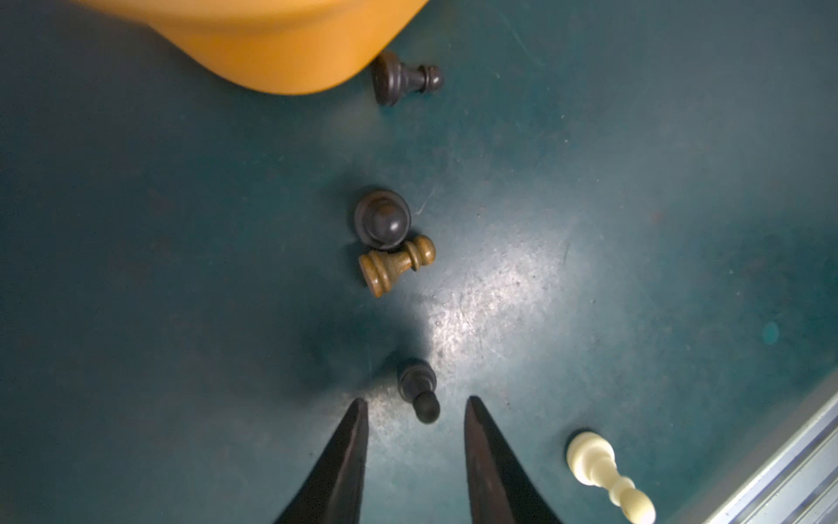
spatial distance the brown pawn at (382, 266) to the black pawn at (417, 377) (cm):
4
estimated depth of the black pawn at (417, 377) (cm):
11
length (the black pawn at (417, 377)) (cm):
2
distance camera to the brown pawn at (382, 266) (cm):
10
